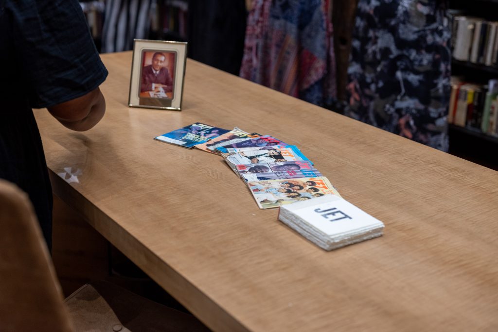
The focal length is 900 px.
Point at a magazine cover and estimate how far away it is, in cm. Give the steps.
Position in the image: (289, 190)
Edges: (252, 193), (332, 186)
Span in the image = √((332 − 252)² + (193 − 186)²) = 80 px
Actual span ≈ 17.8 cm
Depth = focal length × actual span / span in the image = 900 × 17.8 / 80 = 200.2 cm
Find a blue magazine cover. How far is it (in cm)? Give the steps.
Position in the image: (191, 135)
Edges: (156, 139), (229, 129)
Span in the image = √((229 − 156)² + (139 − 129)²) = 74 px
Actual span ≈ 18.8 cm
Depth = focal length × actual span / span in the image = 900 × 18.8 / 74 = 228.6 cm
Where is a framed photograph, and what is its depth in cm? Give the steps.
Position in the image: (157, 74)
Edges: (152, 107), (162, 40)
Span in the image = √((162 − 152)² + (107 − 40)²) = 68 px
Actual span ≈ 18.8 cm
Depth = focal length × actual span / span in the image = 900 × 18.8 / 68 = 248.8 cm
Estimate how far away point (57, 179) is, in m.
2.064
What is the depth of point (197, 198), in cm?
194.8
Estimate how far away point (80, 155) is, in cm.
215.3
